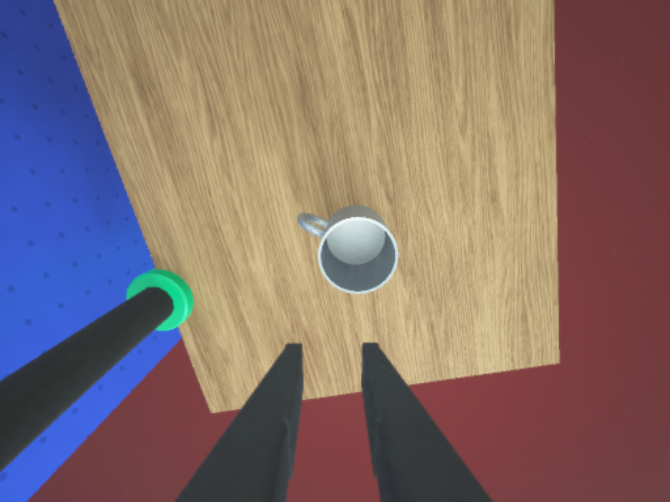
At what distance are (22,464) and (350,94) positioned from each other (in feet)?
2.233

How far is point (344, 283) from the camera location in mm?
358

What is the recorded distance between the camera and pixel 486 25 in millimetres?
350

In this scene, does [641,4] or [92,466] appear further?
[92,466]

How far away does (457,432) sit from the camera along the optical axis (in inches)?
64.24

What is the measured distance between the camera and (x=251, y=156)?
0.399 m

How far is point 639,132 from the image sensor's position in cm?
120.4

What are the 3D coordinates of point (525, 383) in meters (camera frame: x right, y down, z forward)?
(0.945, 0.659, 1.534)

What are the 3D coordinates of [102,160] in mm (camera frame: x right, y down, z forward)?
(-517, -202, 688)

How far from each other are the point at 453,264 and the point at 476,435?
164.8cm

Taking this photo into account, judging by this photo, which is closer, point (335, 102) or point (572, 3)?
point (335, 102)

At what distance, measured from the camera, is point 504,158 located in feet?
1.273

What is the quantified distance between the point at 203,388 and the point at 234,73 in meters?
0.467

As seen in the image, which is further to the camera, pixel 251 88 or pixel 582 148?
pixel 582 148

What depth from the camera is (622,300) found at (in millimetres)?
1395

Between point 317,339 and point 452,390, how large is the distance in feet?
4.523

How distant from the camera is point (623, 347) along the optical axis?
145.9cm

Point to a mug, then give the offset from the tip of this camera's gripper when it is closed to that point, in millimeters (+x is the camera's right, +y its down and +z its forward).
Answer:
(353,249), offset (27, -46, 306)
